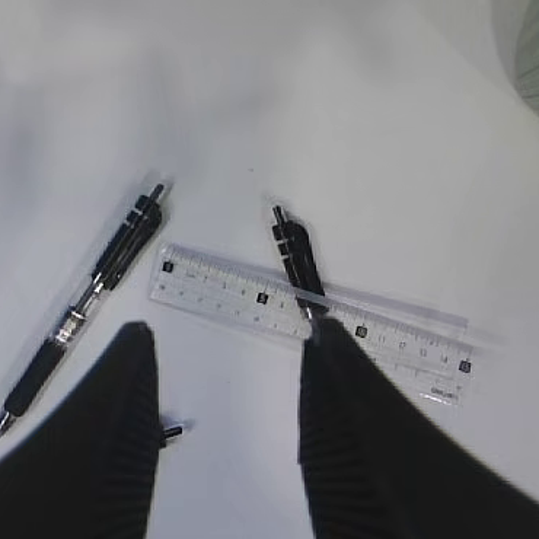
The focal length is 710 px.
the ruler offset from gripper (L/R)	right by 98 mm
side shift to align with the pen at pixel (x=144, y=217)	left by 36 mm
the pen at pixel (x=144, y=217) approach depth from fingertips	216 mm
fingers to the ruler forward along the gripper's axis	187 mm
